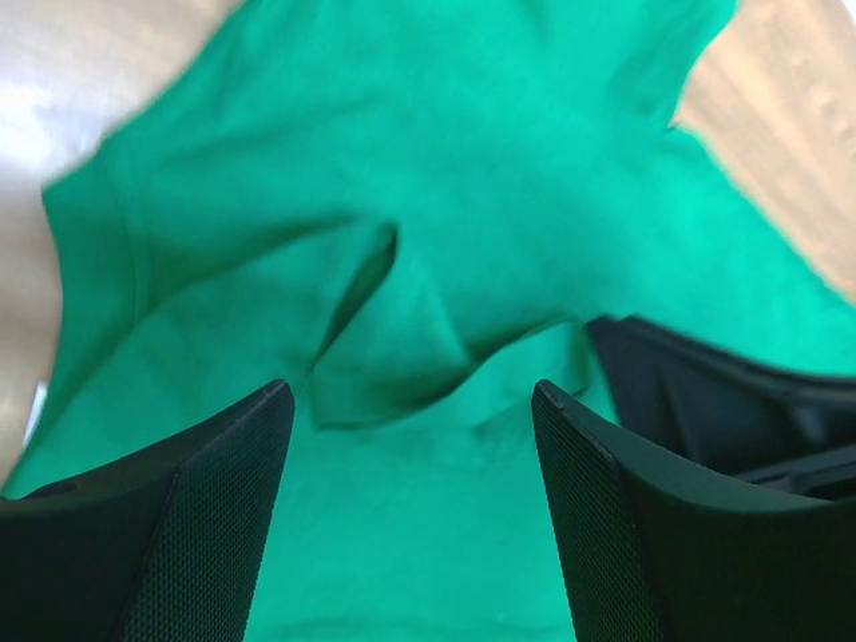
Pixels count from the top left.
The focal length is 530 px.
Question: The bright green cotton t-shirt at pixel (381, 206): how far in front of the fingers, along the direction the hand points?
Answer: 9.4 cm

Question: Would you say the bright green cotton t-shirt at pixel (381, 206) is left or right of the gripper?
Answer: Left

